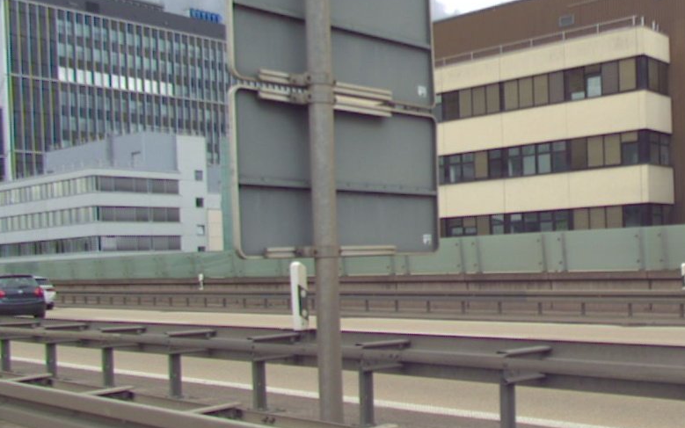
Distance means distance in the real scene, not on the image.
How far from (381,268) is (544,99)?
1207 inches

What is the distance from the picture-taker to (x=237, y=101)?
470cm

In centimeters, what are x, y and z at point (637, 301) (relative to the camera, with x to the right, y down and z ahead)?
(659, 190, 1889)

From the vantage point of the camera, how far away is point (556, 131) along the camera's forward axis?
2114 inches

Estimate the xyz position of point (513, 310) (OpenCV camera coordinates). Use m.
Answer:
(4.64, 2.55, 23.32)

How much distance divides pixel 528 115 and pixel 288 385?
156 ft

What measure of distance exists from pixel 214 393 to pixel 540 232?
5869 cm

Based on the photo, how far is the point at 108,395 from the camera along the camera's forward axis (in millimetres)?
9113

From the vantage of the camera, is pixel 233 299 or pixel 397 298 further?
pixel 233 299

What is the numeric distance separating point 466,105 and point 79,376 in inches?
1973

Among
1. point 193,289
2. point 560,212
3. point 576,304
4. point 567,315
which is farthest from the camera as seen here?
point 560,212

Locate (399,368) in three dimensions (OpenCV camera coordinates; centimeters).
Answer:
(42, 109, 634)

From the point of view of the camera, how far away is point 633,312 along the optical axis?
19.3 meters

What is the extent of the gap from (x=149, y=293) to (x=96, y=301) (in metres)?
2.68

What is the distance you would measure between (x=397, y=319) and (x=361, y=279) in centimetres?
373

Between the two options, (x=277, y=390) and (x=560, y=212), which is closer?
(x=277, y=390)

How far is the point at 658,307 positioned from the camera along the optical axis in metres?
18.5

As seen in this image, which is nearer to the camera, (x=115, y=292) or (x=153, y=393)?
(x=153, y=393)

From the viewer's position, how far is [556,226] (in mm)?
53811

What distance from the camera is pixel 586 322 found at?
785 inches

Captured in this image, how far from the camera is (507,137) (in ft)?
185

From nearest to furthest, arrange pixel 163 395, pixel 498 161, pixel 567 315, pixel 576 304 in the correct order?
pixel 163 395, pixel 576 304, pixel 567 315, pixel 498 161

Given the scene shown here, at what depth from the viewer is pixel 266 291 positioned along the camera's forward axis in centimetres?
3246
